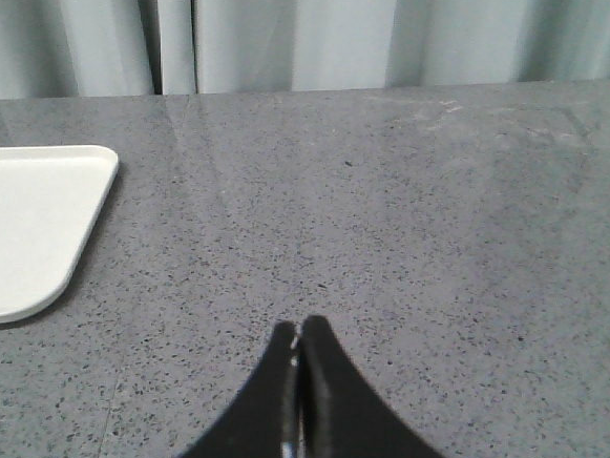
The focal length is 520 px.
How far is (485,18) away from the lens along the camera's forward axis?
0.62 metres

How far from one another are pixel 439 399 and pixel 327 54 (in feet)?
1.54

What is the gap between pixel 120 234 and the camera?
15.56 inches

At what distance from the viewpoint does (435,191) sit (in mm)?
449

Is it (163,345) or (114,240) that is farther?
(114,240)

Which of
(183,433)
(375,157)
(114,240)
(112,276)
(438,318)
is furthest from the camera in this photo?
(375,157)

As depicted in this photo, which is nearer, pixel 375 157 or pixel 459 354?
pixel 459 354

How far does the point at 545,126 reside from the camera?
0.56 metres

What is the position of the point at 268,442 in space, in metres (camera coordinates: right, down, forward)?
(-0.005, 0.028, 0.069)

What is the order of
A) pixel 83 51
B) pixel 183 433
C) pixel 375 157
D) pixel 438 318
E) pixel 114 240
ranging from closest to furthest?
pixel 183 433
pixel 438 318
pixel 114 240
pixel 375 157
pixel 83 51

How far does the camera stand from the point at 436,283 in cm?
35.3

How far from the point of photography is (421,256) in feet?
1.23

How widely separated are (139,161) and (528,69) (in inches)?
19.78

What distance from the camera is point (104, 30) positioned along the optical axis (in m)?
0.58

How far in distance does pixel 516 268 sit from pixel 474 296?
47 millimetres

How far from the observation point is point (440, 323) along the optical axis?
12.72 inches

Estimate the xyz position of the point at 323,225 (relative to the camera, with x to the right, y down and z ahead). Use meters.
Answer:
(0.015, -0.003, 0.407)

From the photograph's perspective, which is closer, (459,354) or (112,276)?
(459,354)

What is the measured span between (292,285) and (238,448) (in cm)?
28.2

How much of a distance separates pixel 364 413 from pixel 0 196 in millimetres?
445

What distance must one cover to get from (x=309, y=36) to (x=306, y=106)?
9.1 cm

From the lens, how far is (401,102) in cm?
61.4

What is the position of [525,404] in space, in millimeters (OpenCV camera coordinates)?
(115, 92, 277)
